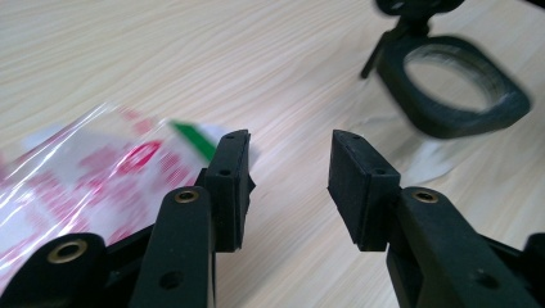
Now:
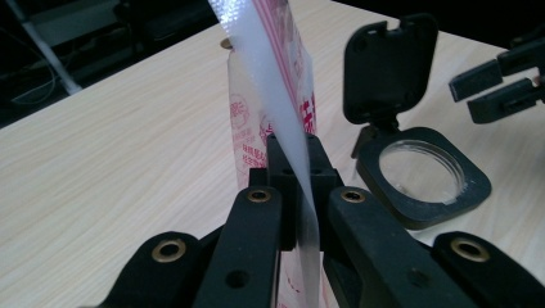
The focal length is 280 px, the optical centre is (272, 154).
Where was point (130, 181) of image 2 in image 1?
[95, 67]
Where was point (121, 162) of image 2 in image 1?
[86, 46]
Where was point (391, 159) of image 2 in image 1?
[414, 69]
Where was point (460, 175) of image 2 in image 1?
[496, 89]
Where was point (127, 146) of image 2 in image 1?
[96, 31]
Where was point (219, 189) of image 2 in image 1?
[202, 91]
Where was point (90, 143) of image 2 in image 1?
[48, 19]
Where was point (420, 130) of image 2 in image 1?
[455, 39]
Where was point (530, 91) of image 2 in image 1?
moved
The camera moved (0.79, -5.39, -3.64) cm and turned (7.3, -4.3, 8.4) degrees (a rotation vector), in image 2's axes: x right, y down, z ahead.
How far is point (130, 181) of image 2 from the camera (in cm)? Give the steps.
Same point in image 1: (95, 67)
Lens distortion: small
Corrected for the turn = (95, 67) rotated by (-7.3, 4.3, -8.4) degrees = (119, 131)
Shift in y = 131 - 181 = -50 px
Pixels from centre = 131 - 154 = -23 px
Depth = (focal length * move down - pixels from centre * move ahead) / shift = (280 * (-5.39) - (-23) * (-3.64)) / (-50) = (-1509.2 - 83.72) / (-50) = -1592.92 / (-50) = 31.9 cm
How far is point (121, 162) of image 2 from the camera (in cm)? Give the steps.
Same point in image 1: (86, 46)
Lens distortion: small
Corrected for the turn = (86, 46) rotated by (-7.3, 4.3, -8.4) degrees = (110, 113)
Shift in y = 113 - 162 = -49 px
Pixels from centre = 113 - 154 = -41 px
Depth = (focal length * move down - pixels from centre * move ahead) / shift = (280 * (-5.39) - (-41) * (-3.64)) / (-49) = (-1509.2 - 149.24) / (-49) = -1658.44 / (-49) = 33.8 cm
